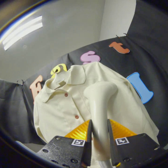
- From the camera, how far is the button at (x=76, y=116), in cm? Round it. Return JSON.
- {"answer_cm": 22}
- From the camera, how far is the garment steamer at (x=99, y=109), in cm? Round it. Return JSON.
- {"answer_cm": 14}
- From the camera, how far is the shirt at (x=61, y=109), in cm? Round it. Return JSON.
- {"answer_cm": 25}
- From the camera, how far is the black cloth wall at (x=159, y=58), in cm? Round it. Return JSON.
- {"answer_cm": 47}
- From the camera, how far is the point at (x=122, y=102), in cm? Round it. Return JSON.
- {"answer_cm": 20}
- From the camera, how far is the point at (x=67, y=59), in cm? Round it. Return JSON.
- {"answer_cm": 86}
